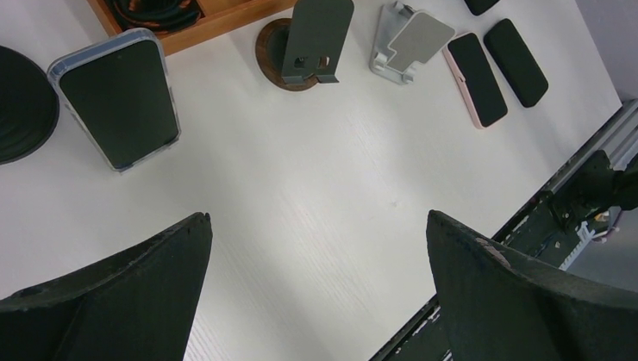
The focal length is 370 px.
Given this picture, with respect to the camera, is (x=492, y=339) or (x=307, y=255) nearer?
(x=492, y=339)

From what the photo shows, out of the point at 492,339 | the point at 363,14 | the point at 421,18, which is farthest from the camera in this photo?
the point at 363,14

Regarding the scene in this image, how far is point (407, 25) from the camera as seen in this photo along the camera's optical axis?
17.78 inches

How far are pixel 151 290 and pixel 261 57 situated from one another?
39.1 centimetres

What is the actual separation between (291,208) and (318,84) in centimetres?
16.4

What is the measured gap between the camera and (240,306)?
0.416 metres

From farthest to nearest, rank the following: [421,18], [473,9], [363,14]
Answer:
[473,9] > [363,14] > [421,18]

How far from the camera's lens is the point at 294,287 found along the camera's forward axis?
444mm

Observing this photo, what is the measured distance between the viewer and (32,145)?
34.5 centimetres

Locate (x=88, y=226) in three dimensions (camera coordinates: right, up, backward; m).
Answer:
(-0.226, -0.045, -0.364)

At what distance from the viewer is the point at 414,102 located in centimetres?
54.0

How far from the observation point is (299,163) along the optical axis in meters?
0.460

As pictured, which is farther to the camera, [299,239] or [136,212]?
[299,239]

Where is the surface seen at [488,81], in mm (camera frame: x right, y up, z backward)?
(273, 160, -594)

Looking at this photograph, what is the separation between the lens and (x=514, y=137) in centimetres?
62.3

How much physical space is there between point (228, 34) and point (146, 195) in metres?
0.208

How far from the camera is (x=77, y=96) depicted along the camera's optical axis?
0.253m

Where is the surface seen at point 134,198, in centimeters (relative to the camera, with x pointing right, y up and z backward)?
(-19.0, -1.9, -38.3)

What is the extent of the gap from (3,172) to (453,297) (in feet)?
1.321

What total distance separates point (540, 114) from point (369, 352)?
50.5 centimetres

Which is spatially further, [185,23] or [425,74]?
[425,74]

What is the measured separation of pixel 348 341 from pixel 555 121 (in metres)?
0.542

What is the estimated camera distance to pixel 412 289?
1.681 feet
